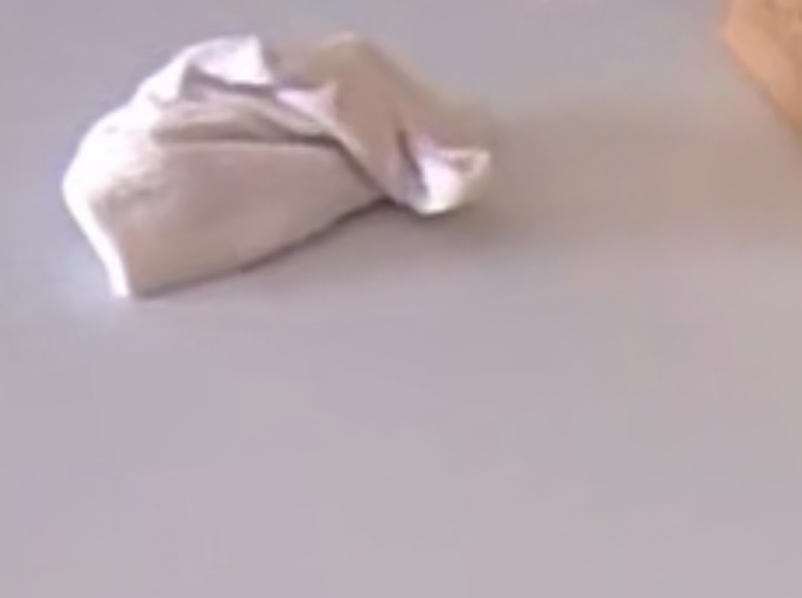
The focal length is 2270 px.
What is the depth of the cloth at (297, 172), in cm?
62.1
